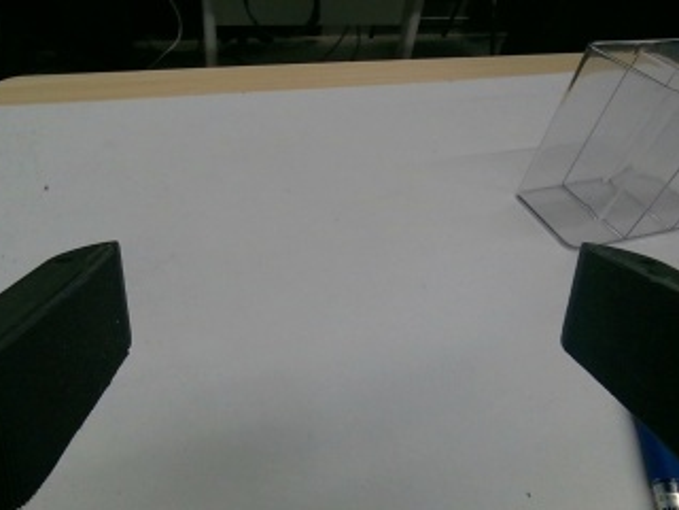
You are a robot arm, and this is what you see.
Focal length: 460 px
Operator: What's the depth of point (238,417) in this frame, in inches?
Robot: Roughly 7.2 in from the viewpoint.
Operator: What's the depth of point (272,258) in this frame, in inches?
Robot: Roughly 9.7 in from the viewpoint.
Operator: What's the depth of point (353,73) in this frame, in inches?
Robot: Roughly 18.5 in from the viewpoint.
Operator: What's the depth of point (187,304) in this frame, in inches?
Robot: Roughly 8.5 in from the viewpoint.
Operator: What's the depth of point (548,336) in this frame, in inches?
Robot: Roughly 9.3 in from the viewpoint.
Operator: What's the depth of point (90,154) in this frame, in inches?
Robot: Roughly 11.4 in from the viewpoint.
